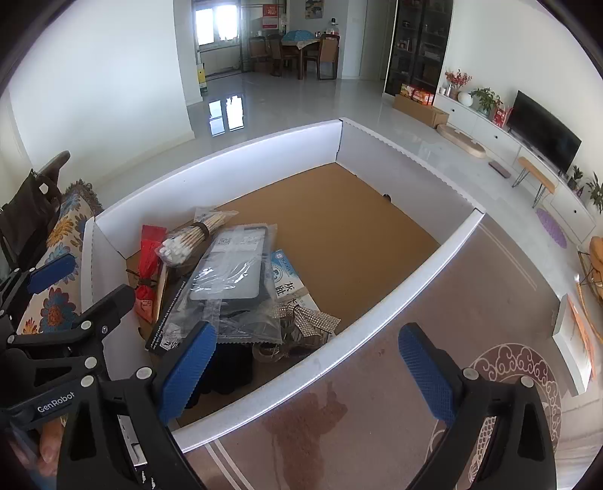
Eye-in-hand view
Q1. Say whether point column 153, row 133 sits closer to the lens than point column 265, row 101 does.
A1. Yes.

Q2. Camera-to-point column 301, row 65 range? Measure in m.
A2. 2.97

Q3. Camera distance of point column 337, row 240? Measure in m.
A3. 0.33

